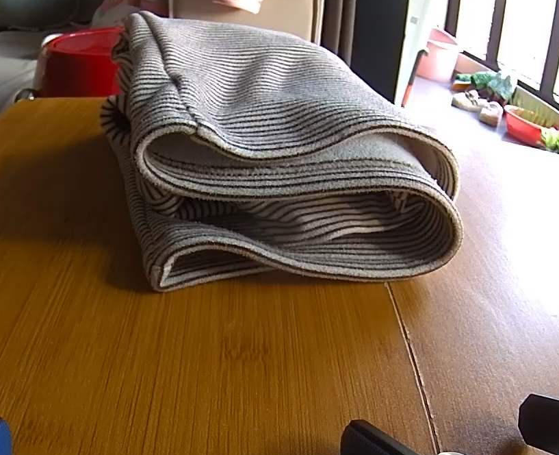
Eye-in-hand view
- deeper object, the spot at (503, 395) vs the spot at (392, 88): spot at (392, 88)
- camera depth of the spot at (419, 297) (centimetres): 23.3
- the spot at (419, 297) distance from the spot at (484, 67) (centimetres): 351.6
- measured depth of the spot at (20, 345) (centimetres): 17.2
- camera range to the spot at (122, 350) (centimetres): 17.9
